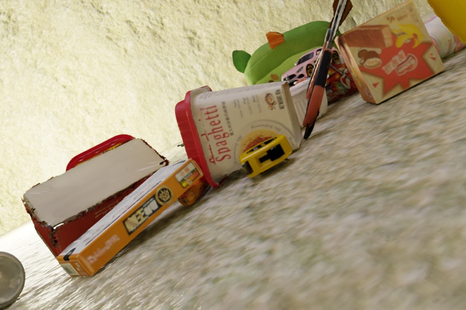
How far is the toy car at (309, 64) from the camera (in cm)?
77.1
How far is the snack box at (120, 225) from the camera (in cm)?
52.1
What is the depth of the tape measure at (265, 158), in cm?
51.9
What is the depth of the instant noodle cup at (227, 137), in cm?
59.6
